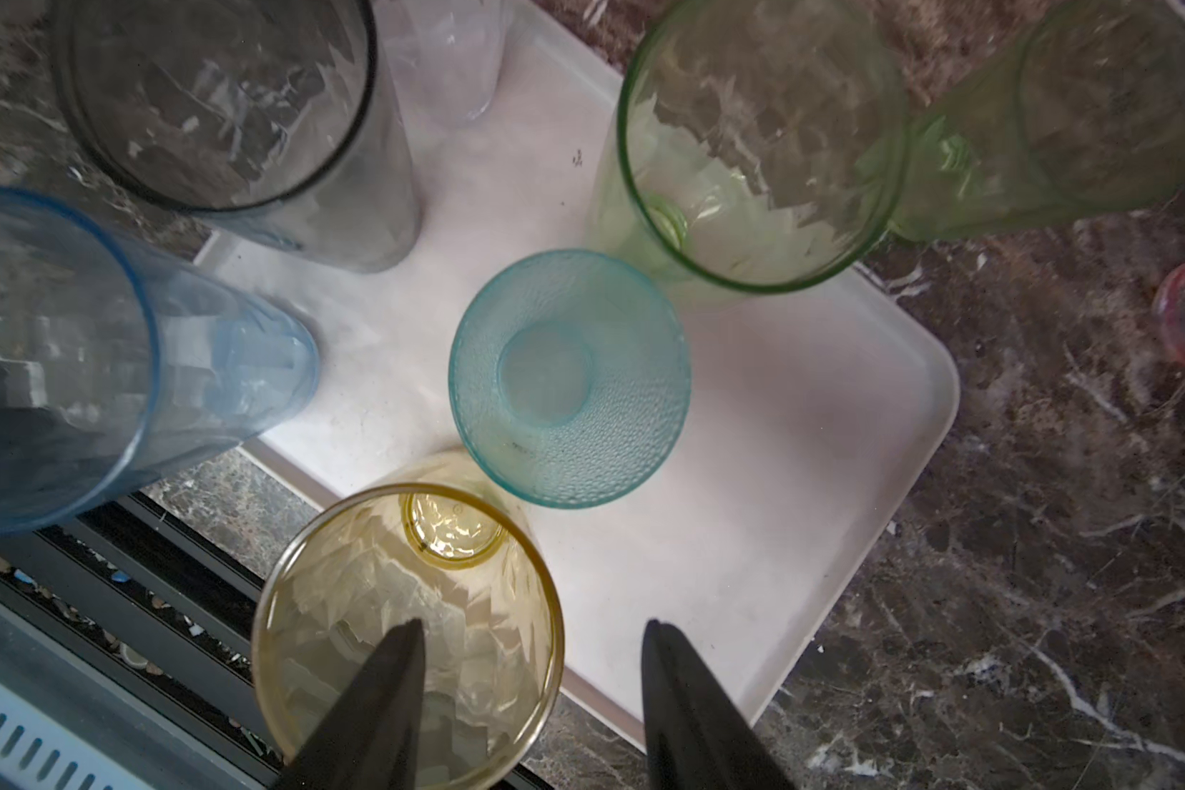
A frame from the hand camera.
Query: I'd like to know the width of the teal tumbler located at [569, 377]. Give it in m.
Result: roughly 0.078 m
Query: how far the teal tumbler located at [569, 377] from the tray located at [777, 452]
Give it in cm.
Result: roughly 18.2 cm
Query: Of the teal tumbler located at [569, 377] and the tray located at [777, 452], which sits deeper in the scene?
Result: the tray
